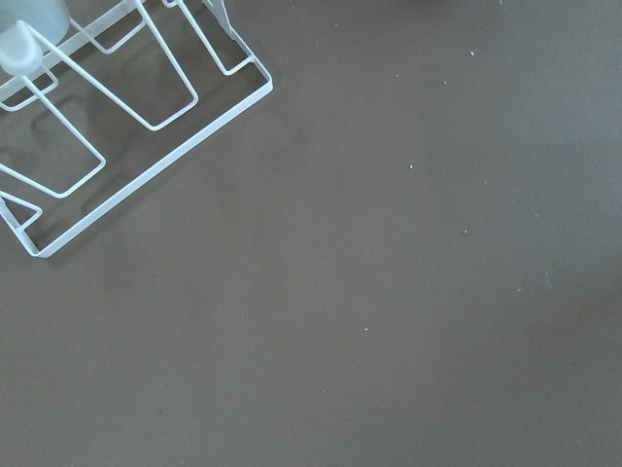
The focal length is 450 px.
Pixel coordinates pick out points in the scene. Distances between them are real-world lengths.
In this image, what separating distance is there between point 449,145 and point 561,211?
0.333 ft

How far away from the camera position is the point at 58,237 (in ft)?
1.138

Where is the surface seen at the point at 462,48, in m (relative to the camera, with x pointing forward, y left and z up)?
(0.374, -0.125, 0.155)

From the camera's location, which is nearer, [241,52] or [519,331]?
[519,331]

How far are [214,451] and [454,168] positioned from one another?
0.282 m

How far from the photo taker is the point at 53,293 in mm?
345

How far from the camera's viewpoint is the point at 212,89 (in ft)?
1.202

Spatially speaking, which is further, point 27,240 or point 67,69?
point 67,69

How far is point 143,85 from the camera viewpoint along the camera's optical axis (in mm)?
366

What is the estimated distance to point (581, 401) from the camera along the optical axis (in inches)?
13.23

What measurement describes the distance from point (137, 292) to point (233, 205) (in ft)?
0.323

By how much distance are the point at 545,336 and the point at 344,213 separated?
0.179 m

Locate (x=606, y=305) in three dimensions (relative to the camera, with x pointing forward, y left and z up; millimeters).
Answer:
(346, -227, -53)

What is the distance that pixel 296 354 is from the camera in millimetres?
339

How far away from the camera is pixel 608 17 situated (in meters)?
0.379

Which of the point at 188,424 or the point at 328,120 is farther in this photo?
the point at 328,120

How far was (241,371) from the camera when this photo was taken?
338 millimetres

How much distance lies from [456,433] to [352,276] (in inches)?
5.41

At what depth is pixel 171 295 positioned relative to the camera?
1.132ft

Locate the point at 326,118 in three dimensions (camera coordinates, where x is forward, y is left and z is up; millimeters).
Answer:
(365, -12, 95)

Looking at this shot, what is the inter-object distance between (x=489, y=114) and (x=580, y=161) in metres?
0.081
